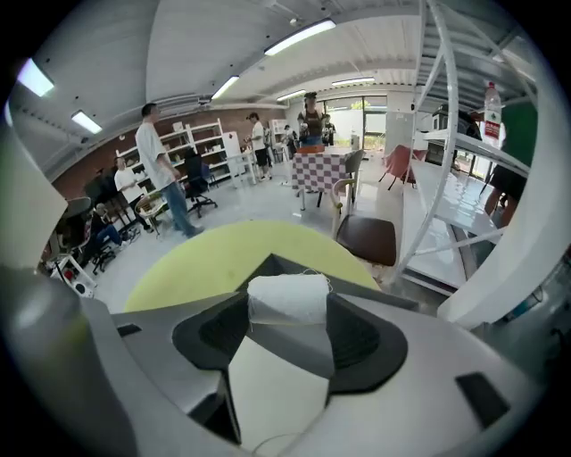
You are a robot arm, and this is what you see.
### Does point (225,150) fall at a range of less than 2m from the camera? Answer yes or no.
no

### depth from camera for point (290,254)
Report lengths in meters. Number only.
0.31

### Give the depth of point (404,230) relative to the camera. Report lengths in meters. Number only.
1.12

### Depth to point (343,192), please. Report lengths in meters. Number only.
1.35

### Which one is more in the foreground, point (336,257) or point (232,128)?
point (336,257)

